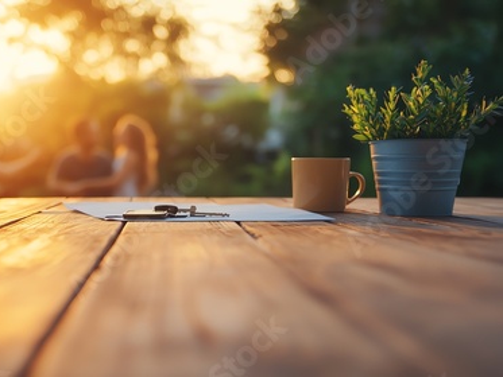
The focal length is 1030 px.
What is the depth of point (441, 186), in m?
1.203
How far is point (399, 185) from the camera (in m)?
1.205
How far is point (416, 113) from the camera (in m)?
1.198
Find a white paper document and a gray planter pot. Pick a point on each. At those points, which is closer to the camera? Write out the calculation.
White paper document: pixel (209, 208), depth ≈ 130.9 cm
Gray planter pot: pixel (417, 175), depth ≈ 118.7 cm
Comparison: 118.7 < 130.9
Closer to the camera: gray planter pot
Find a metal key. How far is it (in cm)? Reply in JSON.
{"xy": [186, 210], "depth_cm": 121.4}
